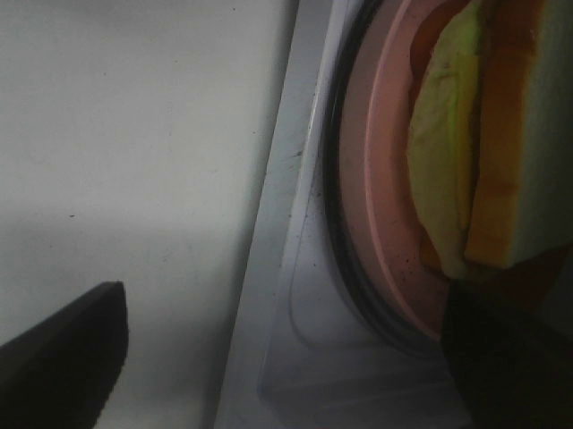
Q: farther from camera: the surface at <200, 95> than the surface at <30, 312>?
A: yes
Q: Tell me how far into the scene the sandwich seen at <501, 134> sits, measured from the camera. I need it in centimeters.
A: 19.5cm
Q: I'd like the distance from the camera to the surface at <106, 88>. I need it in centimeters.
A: 19.6cm
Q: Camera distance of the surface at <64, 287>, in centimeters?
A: 19.6cm
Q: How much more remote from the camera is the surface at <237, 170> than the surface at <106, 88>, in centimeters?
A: 4.0cm
